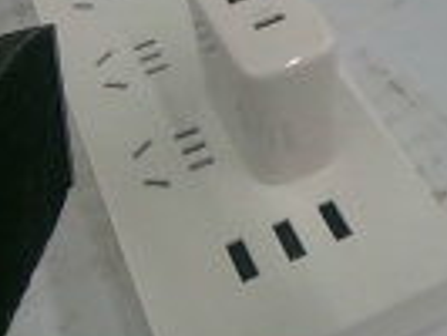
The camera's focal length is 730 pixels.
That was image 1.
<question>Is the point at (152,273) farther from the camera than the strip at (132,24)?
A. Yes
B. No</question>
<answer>B.</answer>
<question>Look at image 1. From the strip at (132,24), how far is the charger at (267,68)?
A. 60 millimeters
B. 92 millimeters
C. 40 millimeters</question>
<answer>B.</answer>
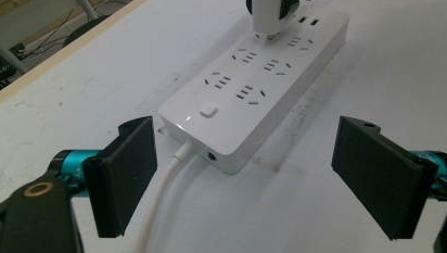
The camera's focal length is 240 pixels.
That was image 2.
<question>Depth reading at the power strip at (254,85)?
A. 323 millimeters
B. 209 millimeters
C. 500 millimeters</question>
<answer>B.</answer>
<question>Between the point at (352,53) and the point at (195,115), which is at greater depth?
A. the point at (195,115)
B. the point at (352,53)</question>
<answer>B.</answer>
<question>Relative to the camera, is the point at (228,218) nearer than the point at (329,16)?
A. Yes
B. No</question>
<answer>A.</answer>
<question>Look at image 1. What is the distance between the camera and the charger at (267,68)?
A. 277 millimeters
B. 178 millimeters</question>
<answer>B.</answer>
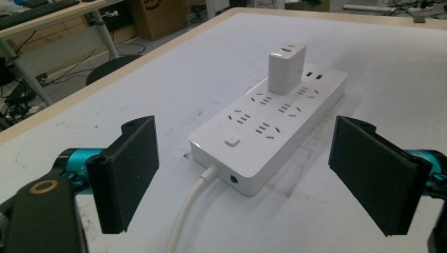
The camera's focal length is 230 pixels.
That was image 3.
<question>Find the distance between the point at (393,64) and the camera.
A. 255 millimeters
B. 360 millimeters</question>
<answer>B.</answer>
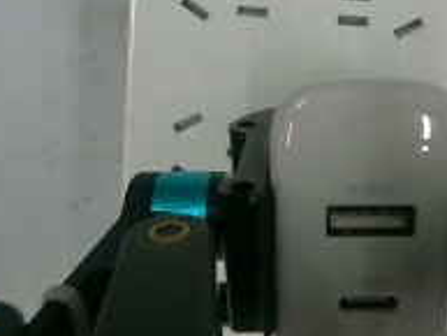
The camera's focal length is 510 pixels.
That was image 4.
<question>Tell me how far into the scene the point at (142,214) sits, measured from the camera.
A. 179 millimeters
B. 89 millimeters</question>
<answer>B.</answer>
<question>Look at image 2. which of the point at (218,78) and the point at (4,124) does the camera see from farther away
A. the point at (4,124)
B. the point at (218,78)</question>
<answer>A.</answer>
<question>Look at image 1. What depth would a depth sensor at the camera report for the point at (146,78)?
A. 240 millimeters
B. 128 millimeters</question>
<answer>A.</answer>
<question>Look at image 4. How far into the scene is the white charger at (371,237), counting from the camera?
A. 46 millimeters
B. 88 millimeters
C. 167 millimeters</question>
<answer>B.</answer>
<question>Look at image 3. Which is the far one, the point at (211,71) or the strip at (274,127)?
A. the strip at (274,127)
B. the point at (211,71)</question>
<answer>B.</answer>
